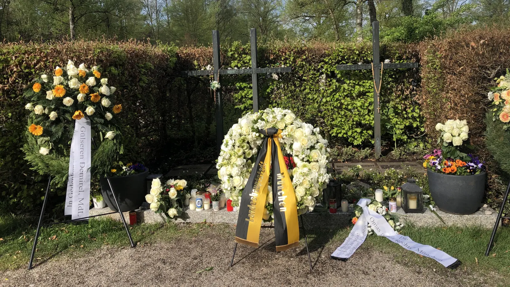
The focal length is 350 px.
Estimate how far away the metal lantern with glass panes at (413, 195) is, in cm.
343.8
